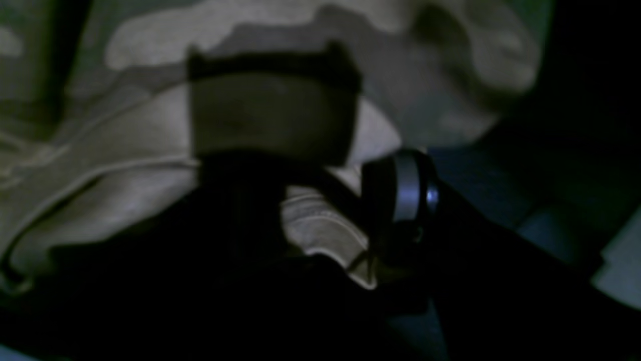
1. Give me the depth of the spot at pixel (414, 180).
7.6 cm
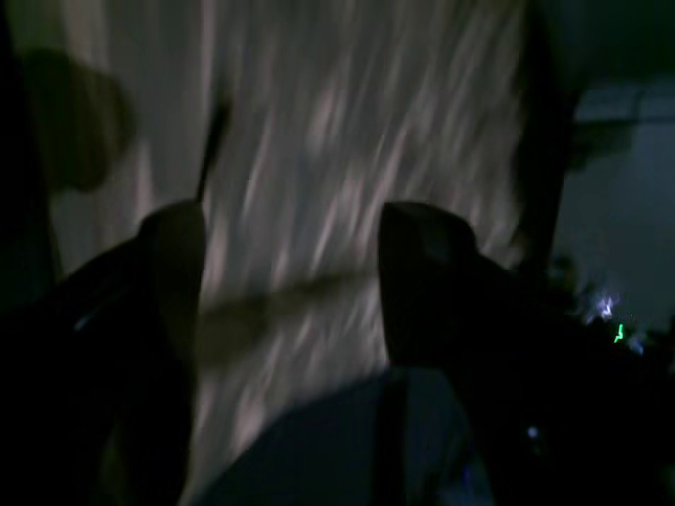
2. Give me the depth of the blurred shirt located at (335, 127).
25.6 cm
